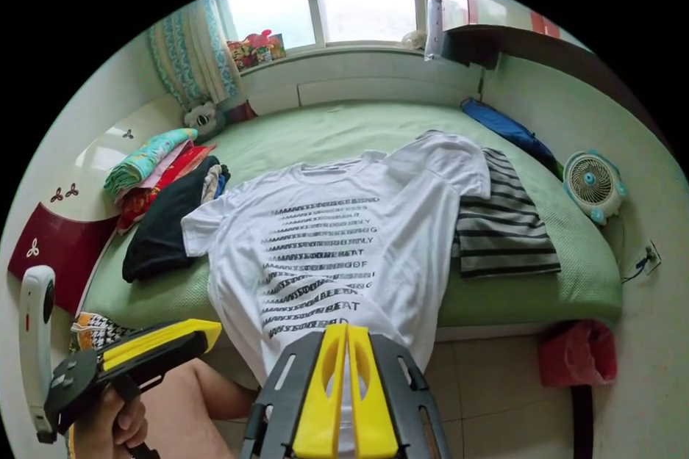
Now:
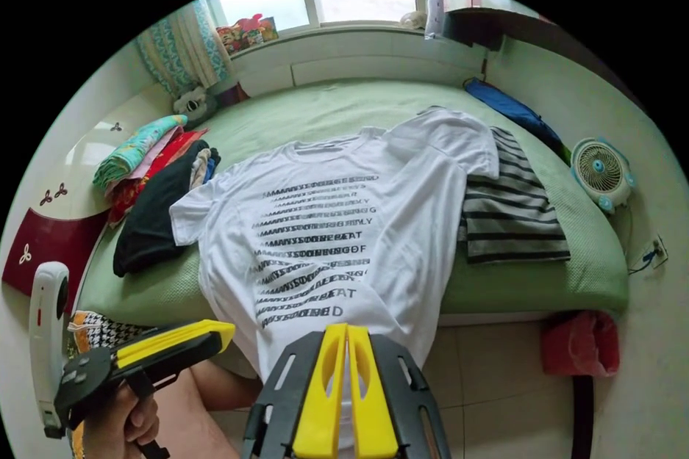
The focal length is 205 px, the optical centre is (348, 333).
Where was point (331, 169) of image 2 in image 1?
[335, 190]
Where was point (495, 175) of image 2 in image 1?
[487, 195]
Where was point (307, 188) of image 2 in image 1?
[313, 208]
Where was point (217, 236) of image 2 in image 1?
[227, 250]
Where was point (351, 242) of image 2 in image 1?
[354, 259]
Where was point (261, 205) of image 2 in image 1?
[269, 223]
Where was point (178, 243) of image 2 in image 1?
[189, 254]
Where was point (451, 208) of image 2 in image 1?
[446, 228]
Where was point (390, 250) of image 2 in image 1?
[391, 266]
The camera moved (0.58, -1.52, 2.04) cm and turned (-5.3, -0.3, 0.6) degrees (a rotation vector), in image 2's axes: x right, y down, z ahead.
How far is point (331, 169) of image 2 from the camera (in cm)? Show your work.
In image 1: (335, 190)
Lens distortion: too large to triangulate
Estimated depth ≈ 38.0 cm
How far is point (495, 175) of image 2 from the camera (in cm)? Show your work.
In image 1: (487, 195)
Lens distortion: too large to triangulate
Estimated depth ≈ 24.9 cm
